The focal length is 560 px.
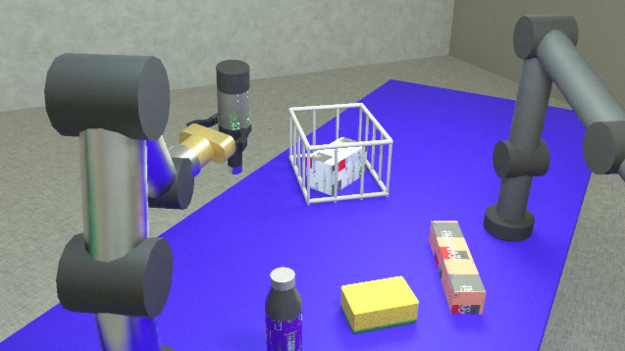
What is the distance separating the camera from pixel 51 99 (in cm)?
53.4

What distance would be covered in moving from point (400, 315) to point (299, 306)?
170 millimetres

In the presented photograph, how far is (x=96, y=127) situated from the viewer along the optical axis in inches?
21.42

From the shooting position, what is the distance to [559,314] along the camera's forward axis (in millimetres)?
1711

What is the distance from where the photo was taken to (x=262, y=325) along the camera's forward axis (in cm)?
80.1

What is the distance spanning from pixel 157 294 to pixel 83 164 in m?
0.157

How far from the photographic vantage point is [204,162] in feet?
3.195

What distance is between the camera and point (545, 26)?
827 millimetres

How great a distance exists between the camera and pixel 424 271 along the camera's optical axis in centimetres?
91.5

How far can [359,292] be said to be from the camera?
31.72 inches

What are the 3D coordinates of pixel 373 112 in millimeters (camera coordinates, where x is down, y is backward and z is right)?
(-174, -1551, 168)

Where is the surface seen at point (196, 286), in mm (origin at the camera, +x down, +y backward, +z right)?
(173, -878, -180)

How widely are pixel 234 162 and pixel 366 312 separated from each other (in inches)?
18.40

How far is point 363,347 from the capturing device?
0.764 meters

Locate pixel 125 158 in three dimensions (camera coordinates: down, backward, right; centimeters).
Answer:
(-1.7, -55.8, -18.5)
